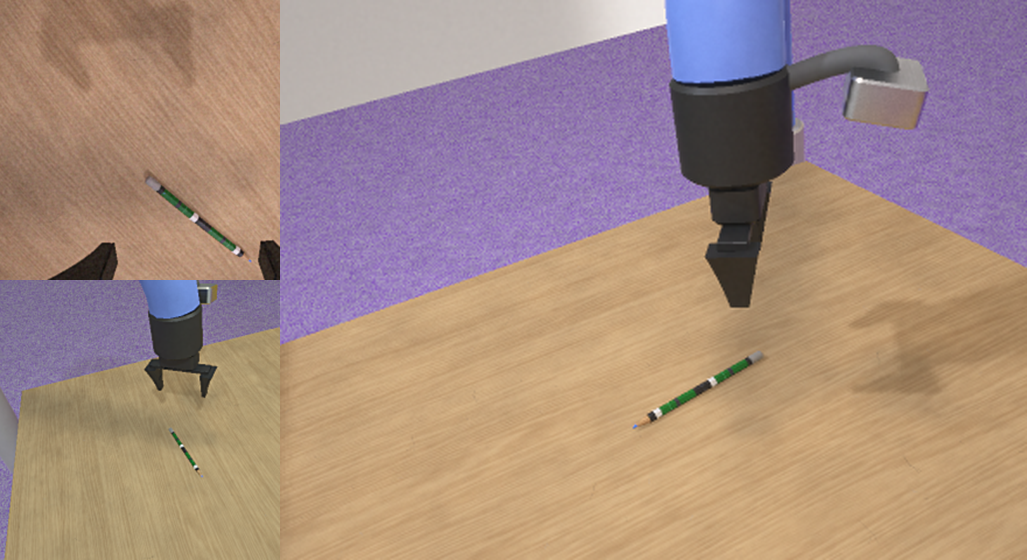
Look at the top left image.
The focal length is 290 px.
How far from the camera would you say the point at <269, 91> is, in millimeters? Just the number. 194
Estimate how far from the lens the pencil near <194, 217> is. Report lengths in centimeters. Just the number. 22.0
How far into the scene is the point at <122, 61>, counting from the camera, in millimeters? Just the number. 204
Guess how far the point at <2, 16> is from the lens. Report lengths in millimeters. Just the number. 207
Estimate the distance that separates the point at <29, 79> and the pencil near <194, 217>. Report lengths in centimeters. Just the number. 17.2
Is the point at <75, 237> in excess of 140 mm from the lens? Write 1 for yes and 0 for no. 1
